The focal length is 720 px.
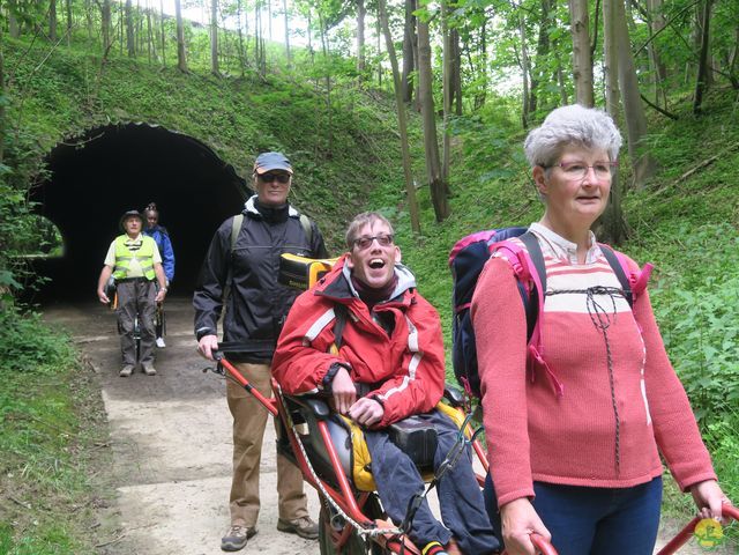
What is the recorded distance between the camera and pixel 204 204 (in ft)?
62.7

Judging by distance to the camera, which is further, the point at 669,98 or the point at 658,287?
the point at 669,98

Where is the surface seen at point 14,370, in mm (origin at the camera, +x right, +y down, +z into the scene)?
(-3848, 1007, 7797)

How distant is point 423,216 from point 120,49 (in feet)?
34.0

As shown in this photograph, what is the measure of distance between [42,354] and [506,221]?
818 centimetres

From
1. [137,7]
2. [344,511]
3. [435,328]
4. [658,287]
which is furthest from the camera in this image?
[137,7]

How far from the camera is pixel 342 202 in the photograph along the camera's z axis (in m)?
16.8

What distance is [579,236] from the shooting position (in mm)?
1922

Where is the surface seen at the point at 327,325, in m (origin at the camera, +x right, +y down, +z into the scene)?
(-0.20, 0.23, 3.47)

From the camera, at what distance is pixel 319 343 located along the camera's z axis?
345 centimetres

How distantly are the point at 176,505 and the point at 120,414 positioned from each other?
2514 mm

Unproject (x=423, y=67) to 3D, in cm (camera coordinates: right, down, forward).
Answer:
(109, -425, 1459)

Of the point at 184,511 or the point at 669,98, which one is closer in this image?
the point at 184,511

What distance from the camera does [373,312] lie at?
11.6 ft

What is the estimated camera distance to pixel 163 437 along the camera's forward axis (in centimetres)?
665

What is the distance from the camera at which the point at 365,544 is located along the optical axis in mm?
2959

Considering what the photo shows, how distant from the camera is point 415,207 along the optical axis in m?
14.8

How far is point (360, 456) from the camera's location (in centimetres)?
305

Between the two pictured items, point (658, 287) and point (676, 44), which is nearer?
point (658, 287)

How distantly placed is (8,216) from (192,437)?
402 cm

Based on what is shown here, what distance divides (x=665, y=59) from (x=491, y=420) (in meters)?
11.9

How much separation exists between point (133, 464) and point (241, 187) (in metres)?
8.87

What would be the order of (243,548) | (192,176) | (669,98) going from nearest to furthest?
(243,548) < (669,98) < (192,176)
